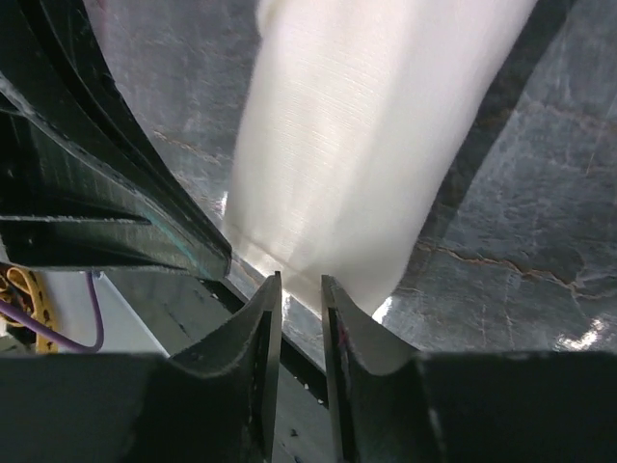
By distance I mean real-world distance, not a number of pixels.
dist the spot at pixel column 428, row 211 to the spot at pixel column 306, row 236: 5.1 cm
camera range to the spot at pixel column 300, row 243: 16.2 cm
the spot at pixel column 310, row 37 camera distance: 13.8 cm
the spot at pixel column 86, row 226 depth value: 14.3 cm
